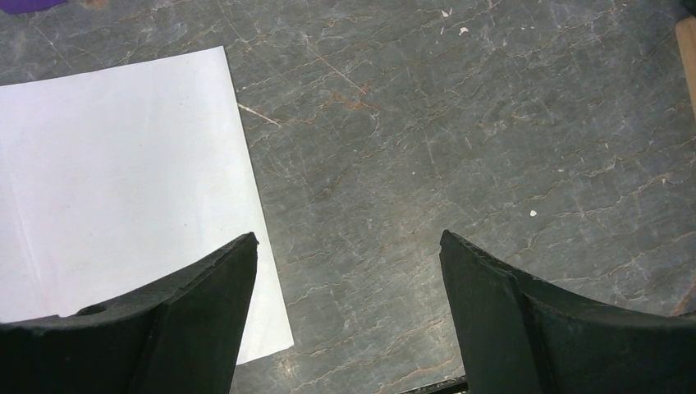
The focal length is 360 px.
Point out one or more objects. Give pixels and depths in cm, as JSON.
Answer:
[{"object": "sheet", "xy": [124, 181], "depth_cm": 32.9}]

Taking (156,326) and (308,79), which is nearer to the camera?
(156,326)

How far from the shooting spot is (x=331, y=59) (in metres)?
0.348

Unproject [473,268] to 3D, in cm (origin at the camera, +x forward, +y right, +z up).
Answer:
(11.2, 3.8, -2.2)

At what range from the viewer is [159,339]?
0.073 m

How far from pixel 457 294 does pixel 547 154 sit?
30.9 cm

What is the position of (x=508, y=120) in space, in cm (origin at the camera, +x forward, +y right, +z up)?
(36.9, 16.1, 8.2)

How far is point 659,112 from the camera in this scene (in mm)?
387

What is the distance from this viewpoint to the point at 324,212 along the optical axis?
35.0 centimetres

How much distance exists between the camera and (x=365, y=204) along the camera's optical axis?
1.164 ft

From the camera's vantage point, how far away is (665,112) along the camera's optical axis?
1.272 feet

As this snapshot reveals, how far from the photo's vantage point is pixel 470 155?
1.198ft

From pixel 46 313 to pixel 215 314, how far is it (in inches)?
13.30

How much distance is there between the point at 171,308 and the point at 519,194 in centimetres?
36.4

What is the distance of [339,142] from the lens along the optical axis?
1.150 feet

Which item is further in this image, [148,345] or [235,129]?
[235,129]

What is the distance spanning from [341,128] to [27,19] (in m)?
0.298

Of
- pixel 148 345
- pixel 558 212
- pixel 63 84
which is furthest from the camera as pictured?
pixel 558 212
